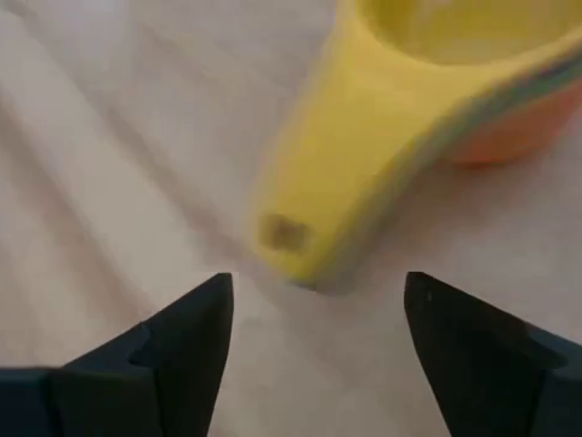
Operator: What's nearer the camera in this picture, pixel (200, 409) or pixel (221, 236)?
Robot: Pixel (200, 409)
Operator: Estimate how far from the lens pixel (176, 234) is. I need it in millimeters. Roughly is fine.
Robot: 179 millimeters
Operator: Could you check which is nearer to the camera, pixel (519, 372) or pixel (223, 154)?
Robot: Pixel (519, 372)
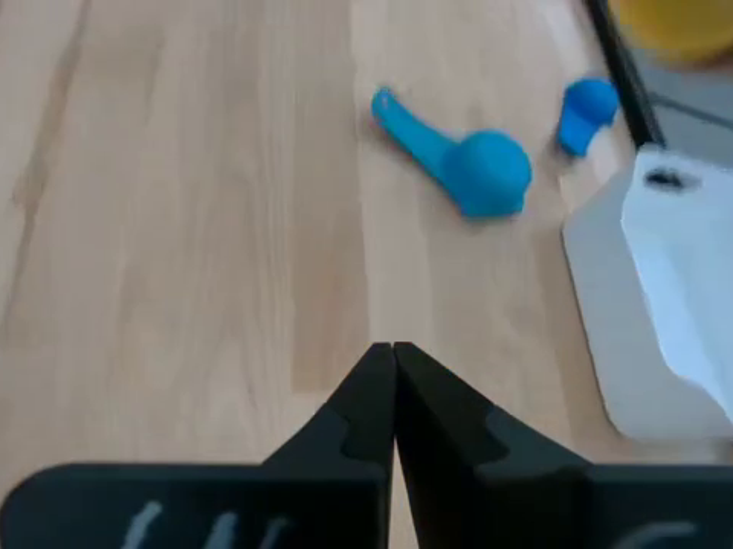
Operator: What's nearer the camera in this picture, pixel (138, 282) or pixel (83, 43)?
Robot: Pixel (138, 282)
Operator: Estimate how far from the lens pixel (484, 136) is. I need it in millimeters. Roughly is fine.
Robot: 360 millimeters
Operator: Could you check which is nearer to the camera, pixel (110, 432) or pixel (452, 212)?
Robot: Pixel (110, 432)
